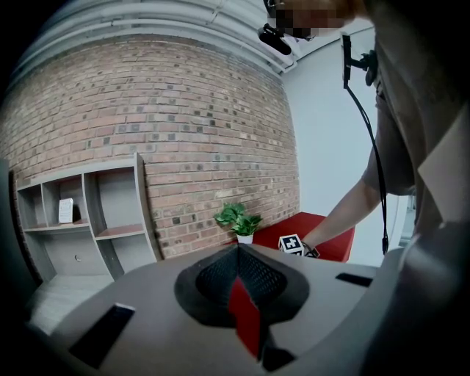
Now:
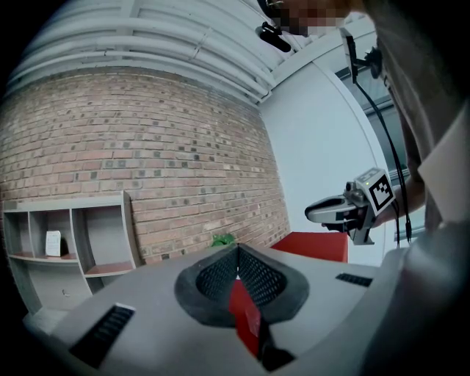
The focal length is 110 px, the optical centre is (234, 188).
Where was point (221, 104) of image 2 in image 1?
[241, 70]
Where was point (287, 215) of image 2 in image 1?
[299, 194]
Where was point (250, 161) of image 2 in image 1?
[268, 132]
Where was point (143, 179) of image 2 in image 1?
[157, 143]
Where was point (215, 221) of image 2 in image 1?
[227, 189]
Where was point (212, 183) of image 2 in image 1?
[227, 151]
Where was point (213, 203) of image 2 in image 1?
[226, 171]
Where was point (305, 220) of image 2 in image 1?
[314, 201]
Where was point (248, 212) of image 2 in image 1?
[261, 185]
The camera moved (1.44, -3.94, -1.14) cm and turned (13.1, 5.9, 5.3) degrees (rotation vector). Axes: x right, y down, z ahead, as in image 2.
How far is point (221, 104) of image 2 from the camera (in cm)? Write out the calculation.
Match in image 1: (241, 70)
Lens distortion: too large to triangulate
Estimated depth ≈ 102.2 cm
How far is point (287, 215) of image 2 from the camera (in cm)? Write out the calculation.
Match in image 1: (299, 194)
Lens distortion: too large to triangulate
Estimated depth ≈ 131.0 cm
